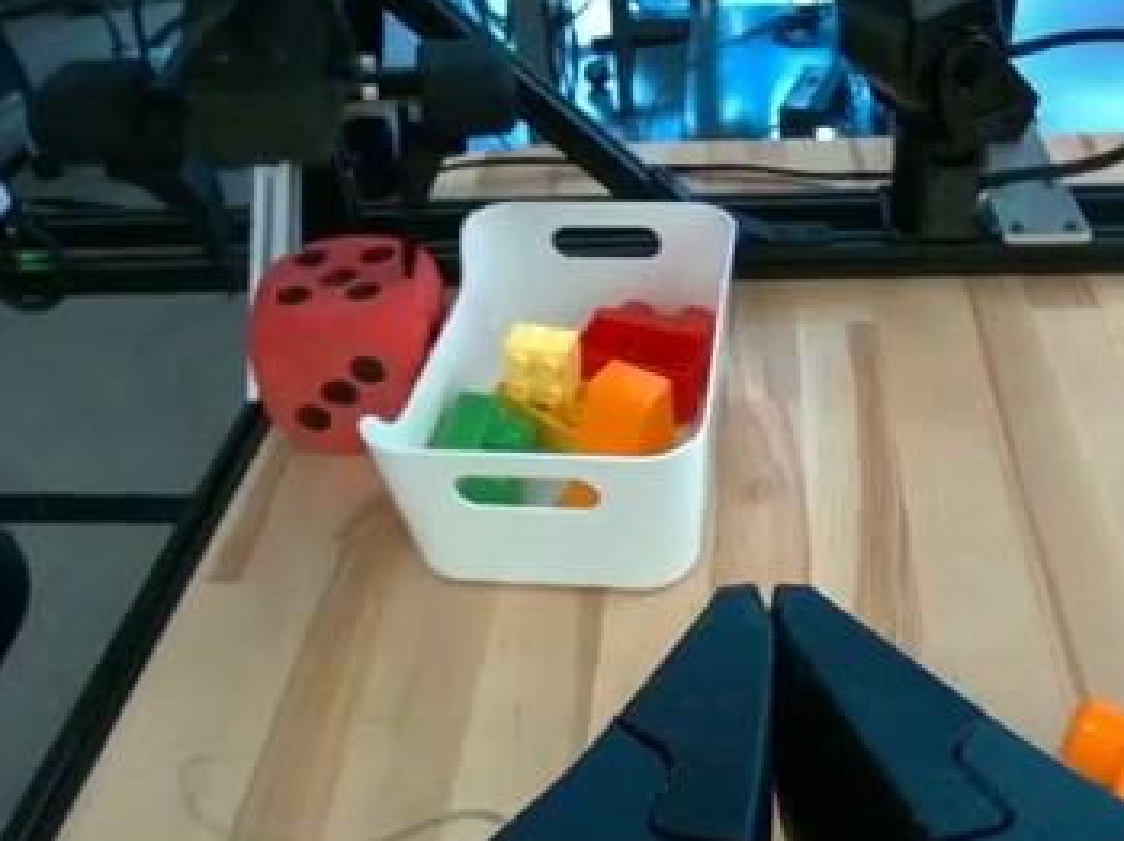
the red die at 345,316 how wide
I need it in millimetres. Approx. 79 mm
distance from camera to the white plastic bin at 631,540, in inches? Approx. 16.4 in
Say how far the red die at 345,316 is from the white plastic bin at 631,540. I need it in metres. Approx. 0.169 m
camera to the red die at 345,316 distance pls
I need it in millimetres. Approx. 465 mm
